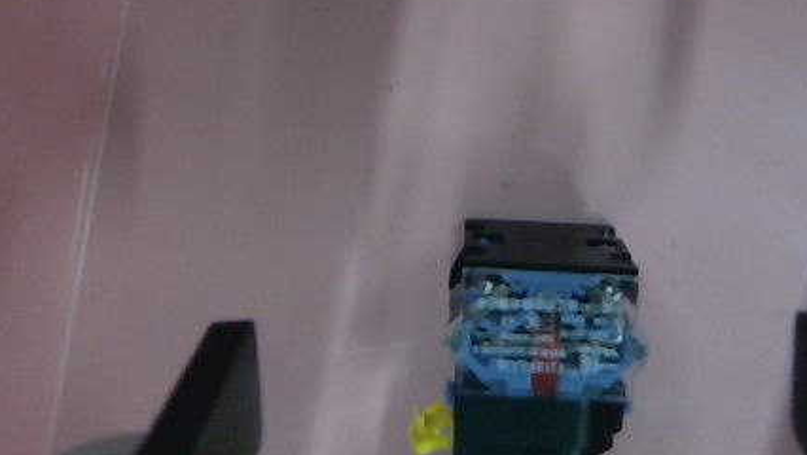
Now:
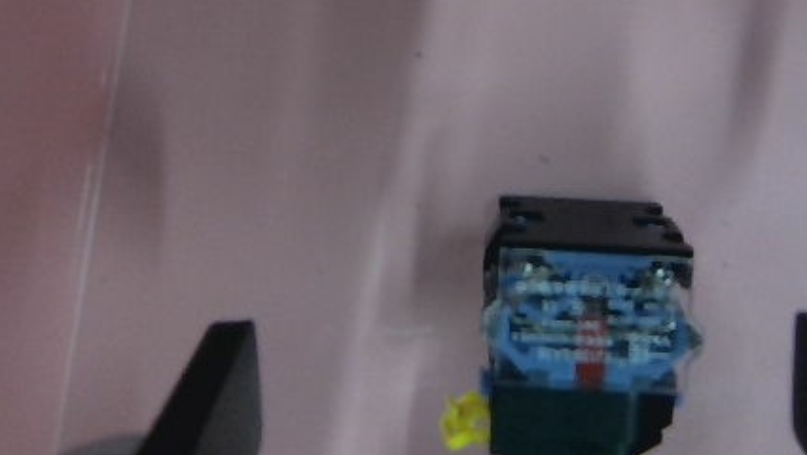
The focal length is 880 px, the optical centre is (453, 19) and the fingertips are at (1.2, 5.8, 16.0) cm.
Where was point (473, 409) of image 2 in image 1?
[438, 417]
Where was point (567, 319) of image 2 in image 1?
[524, 333]
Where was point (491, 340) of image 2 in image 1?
[454, 353]
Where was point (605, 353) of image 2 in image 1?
[558, 364]
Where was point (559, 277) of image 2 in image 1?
[517, 294]
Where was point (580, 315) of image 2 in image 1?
[536, 329]
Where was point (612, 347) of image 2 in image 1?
[565, 359]
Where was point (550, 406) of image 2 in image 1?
[509, 414]
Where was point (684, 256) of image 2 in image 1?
[631, 274]
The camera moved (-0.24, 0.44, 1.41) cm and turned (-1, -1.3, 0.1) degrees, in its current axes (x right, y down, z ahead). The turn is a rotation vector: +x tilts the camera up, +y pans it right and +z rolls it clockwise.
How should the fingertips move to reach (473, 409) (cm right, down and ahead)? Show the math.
In image 1: (438, 417)
Lens distortion: small
Without the rotation = (438, 417) rotated by (1, 1.3, -0.1) degrees = (459, 399)
Parallax in x = 459 - 473 = -14 px
Pixels from centre = 459 - 453 = 6 px
Depth = (focal length · move right - pixels from centre · move ahead) / parallax = (880 · (-0.24) - 6 · 1.41) / (-14) = (-211.2 - 8.46) / (-14) = -219.66 / (-14) = 15.7 cm
Right of the camera = (x - centre x) · depth / focal length = (473 - 453) · 15.7 / 880 = 0.4 cm
Down from the camera = (y - centre y) · depth / focal length = (409 - 19) · 15.7 / 880 = 7.0 cm
From the fingertips = (right, down, depth) - fingertips = (0.4, 7.0, 15.7) - (1.2, 5.8, 16.0) = (-0.8, 1.2, -0.3) cm
Between the fingers? maybe
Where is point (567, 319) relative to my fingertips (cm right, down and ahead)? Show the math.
In image 1: (524, 333)
Lens distortion: small
Without the rotation = (524, 333) rotated by (1, 1.3, -0.1) degrees = (544, 316)
Parallax in x = 544 - 567 = -23 px
Pixels from centre = 544 - 453 = 91 px
Depth = (focal length · move right - pixels from centre · move ahead) / parallax = (880 · (-0.24) - 91 · 1.41) / (-23) = (-211.2 - 128.31) / (-23) = -339.51 / (-23) = 14.8 cm
Right of the camera = (x - centre x) · depth / focal length = (567 - 453) · 14.8 / 880 = 1.9 cm
Down from the camera = (y - centre y) · depth / focal length = (319 - 19) · 14.8 / 880 = 5.0 cm
From the fingertips = (right, down, depth) - fingertips = (1.9, 5.0, 14.8) - (1.2, 5.8, 16.0) = (0.7, -0.8, -1.2) cm
Between the fingers? yes
